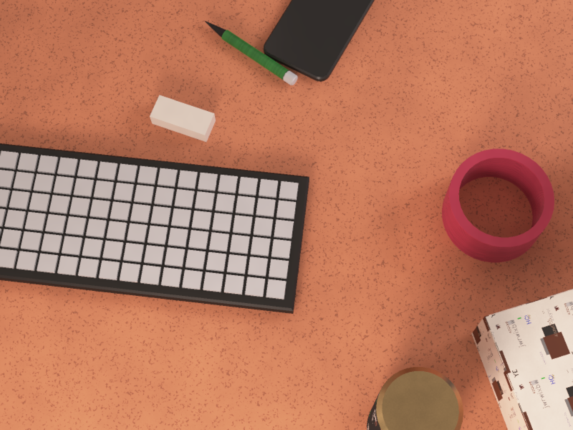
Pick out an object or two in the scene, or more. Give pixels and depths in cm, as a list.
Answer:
- marker (255,54): 97.3 cm

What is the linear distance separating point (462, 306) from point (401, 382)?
0.167 m

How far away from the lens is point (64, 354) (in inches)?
34.93

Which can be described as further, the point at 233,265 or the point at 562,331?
the point at 233,265

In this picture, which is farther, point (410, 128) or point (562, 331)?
point (410, 128)

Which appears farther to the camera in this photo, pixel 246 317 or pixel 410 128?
pixel 410 128

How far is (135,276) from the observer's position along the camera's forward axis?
0.893m

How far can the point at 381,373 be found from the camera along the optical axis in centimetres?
87.9

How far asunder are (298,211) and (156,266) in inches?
5.47

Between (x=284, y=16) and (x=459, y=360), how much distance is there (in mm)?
378

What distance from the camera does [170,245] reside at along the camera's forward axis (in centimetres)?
90.5

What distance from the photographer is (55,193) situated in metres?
0.923

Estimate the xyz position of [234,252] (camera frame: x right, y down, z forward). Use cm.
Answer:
(-4.7, 3.4, 90.2)

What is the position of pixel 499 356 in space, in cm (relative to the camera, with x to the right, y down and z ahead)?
(17.6, 11.7, 81.6)

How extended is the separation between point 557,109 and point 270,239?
1.015 feet

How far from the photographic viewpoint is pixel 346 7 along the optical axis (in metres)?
0.992

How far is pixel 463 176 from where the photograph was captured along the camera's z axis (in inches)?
34.95

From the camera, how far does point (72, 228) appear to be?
2.981ft
